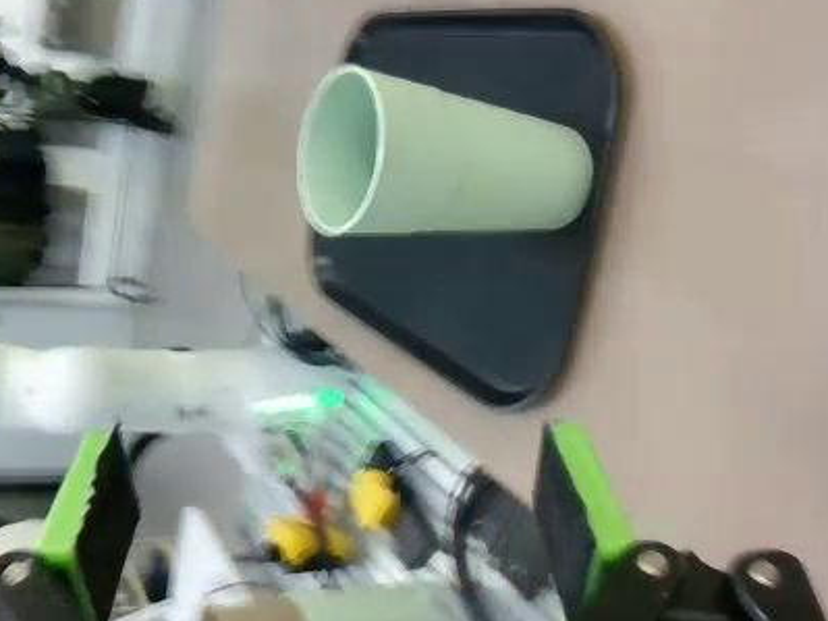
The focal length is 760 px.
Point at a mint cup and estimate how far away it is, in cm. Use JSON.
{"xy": [401, 156], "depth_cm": 35.3}
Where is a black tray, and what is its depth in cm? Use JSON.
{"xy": [480, 306], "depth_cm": 51.4}
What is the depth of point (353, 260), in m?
0.67
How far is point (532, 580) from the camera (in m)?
0.61
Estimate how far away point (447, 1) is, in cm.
57.3
